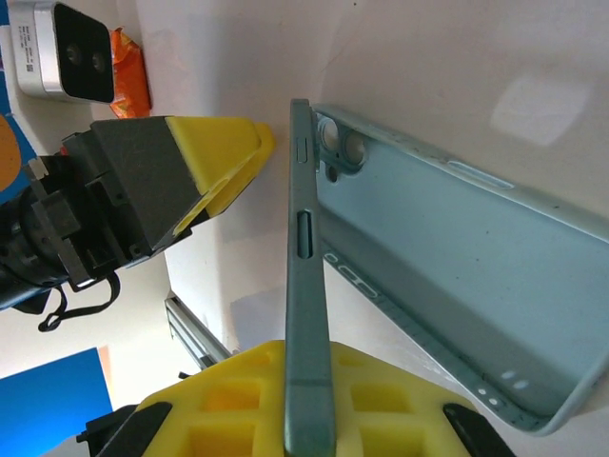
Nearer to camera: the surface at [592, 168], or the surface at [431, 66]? the surface at [592, 168]
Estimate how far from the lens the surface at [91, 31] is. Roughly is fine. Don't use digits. nineteen centimetres
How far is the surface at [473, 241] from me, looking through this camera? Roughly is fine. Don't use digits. thirteen centimetres
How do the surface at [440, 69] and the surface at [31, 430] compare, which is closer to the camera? the surface at [440, 69]
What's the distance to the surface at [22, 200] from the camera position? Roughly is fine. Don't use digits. twenty centimetres
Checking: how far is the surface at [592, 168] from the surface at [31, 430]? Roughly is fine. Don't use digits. seventy-eight centimetres
